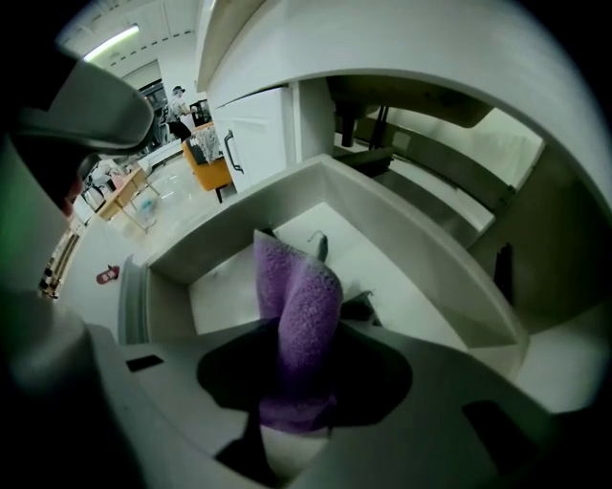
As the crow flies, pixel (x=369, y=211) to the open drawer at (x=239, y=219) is 12.2 centimeters.
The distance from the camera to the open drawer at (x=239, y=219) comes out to 13.2 centimeters.
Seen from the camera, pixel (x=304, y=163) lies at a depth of 13.6 centimeters.
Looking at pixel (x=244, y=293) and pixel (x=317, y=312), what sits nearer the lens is pixel (x=317, y=312).
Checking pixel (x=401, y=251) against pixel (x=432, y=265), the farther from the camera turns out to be pixel (x=401, y=251).
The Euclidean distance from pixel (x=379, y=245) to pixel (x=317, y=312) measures 9.7 centimeters.
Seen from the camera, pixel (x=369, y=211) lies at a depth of 12.2 centimeters.
